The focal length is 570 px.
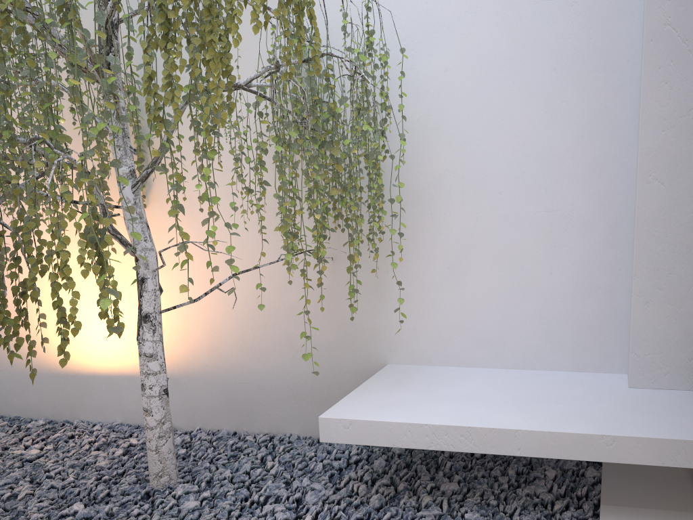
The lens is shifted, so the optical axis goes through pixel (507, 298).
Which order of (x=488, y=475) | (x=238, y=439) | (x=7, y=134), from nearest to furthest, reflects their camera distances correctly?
1. (x=7, y=134)
2. (x=488, y=475)
3. (x=238, y=439)

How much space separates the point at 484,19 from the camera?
245cm

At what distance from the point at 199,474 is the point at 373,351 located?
94 centimetres

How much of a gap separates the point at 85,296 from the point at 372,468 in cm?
191

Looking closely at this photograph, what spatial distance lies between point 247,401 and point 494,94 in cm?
200

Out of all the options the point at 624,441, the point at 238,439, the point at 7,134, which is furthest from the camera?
the point at 238,439

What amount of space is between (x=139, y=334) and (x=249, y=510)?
2.89 feet

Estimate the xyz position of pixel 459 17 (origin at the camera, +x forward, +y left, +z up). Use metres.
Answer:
(2.47, 0.23, 1.22)

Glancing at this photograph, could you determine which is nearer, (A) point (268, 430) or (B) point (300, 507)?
(B) point (300, 507)

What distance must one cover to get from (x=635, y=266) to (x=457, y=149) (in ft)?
3.16

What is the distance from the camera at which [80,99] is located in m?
1.50

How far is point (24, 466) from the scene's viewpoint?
106 inches

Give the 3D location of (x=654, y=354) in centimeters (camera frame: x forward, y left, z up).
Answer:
(238, -62, -23)

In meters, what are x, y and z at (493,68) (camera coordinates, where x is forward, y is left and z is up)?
(2.48, 0.08, 1.00)

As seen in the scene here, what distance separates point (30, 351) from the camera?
5.04 feet

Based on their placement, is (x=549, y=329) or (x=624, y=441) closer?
(x=624, y=441)

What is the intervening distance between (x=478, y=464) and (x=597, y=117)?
164cm

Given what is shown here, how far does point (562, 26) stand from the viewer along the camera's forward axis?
2395 mm

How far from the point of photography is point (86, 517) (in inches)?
89.7

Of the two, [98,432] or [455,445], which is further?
[98,432]

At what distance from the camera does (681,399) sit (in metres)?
2.28

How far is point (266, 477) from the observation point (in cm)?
255

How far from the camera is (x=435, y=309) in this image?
2.72 metres
